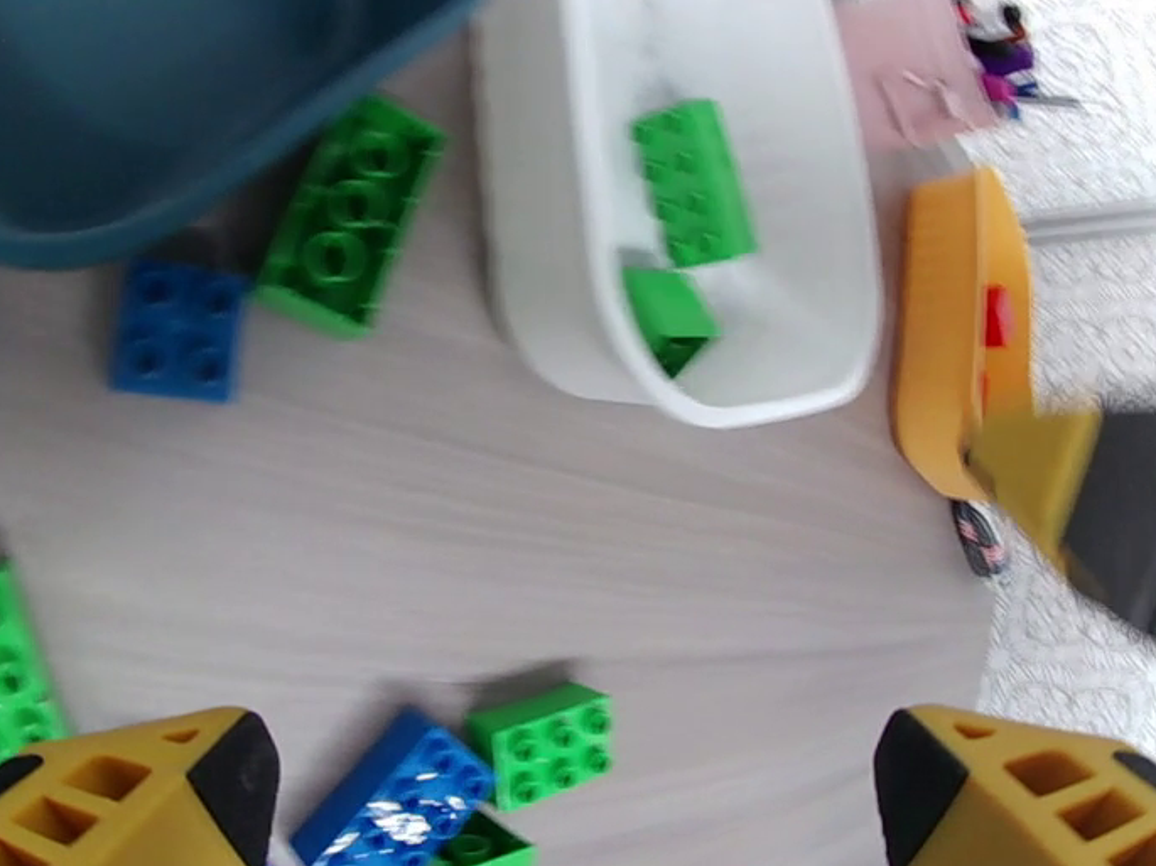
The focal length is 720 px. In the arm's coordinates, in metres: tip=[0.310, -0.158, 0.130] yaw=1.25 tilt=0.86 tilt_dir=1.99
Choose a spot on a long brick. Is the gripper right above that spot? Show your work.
Long brick: at (353, 213)
Where the gripper would land: (270, 621)
Offset right in the picture ≈ 0.013 m
Offset up in the picture ≈ 0.111 m
Picture right, in the arm's axes = (cos(yaw), sin(yaw)) = (cos(1.25), sin(1.25)) = (0.315, 0.949)
Picture up, in the arm's axes = (-sin(yaw), cos(yaw)) = (-0.949, 0.315)
Move = offset right × picture right + offset up × picture up = 0.013 × (0.315, 0.949) + 0.111 × (-0.949, 0.315) = (-0.101, 0.047) m
Goal = tip + move = (0.310, -0.158) + (-0.101, 0.047) = (0.209, -0.111) m
Length of the move = √((-0.101)² + 0.047²) = 0.111 m
Lined up (within 0.02 m)? 0.111 ≥ 0.02, so no
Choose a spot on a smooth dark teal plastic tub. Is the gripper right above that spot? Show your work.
Smooth dark teal plastic tub: at (110, 80)
Where the gripper would land: (270, 621)
Offset right in the picture ≈ -0.062 m
Offset up in the picture ≈ 0.145 m
Picture right, in the arm's axes = (cos(yaw), sin(yaw)) = (cos(1.25), sin(1.25)) = (0.315, 0.949)
Picture up, in the arm's axes = (-sin(yaw), cos(yaw)) = (-0.949, 0.315)
Move = offset right × picture right + offset up × picture up = -0.062 × (0.315, 0.949) + 0.145 × (-0.949, 0.315) = (-0.157, -0.013) m
Goal = tip + move = (0.310, -0.158) + (-0.157, -0.013) = (0.153, -0.171) m
Length of the move = √((-0.157)² + (-0.013)²) = 0.158 m
Lined up (within 0.02 m)? 0.158 ≥ 0.02, so no
